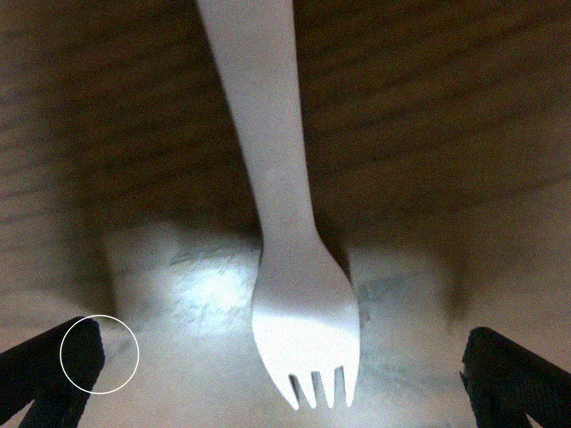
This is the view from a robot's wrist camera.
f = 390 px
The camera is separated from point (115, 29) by 3 inches.
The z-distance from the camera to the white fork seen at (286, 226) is 4 inches.
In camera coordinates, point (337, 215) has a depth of 4 inches.
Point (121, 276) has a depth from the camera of 4 inches.
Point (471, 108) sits 3 inches from the camera.
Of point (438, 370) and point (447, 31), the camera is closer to point (447, 31).
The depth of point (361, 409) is 5 inches.
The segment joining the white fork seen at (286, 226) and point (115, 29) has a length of 2 inches.
